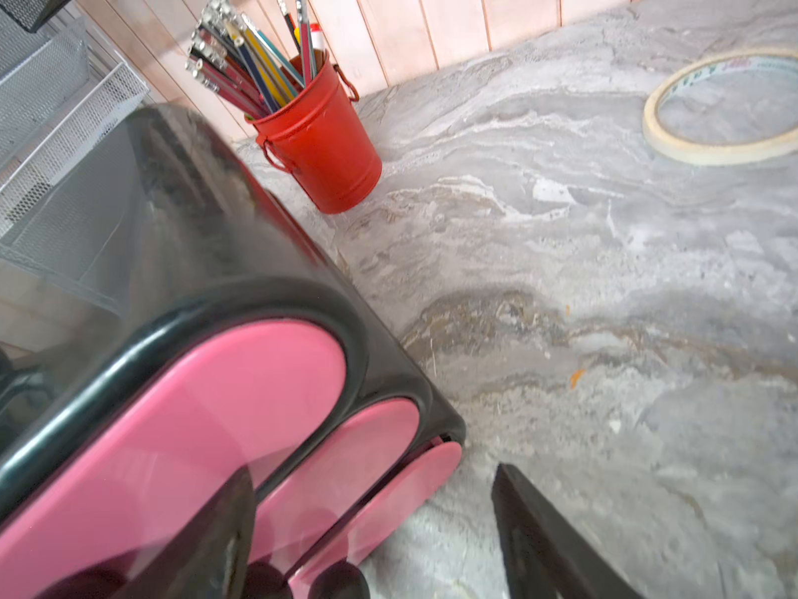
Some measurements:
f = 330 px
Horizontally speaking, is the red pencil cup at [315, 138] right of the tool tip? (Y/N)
N.
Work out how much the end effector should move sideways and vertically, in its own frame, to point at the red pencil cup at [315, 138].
Left 61 mm, up 71 mm.
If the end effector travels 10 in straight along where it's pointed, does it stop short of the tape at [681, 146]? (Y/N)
N.
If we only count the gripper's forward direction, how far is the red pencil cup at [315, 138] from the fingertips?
Approx. 276 mm.
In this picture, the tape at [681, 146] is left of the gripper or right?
Right.
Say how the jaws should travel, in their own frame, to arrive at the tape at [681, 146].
Right 198 mm, up 72 mm, forward 177 mm.
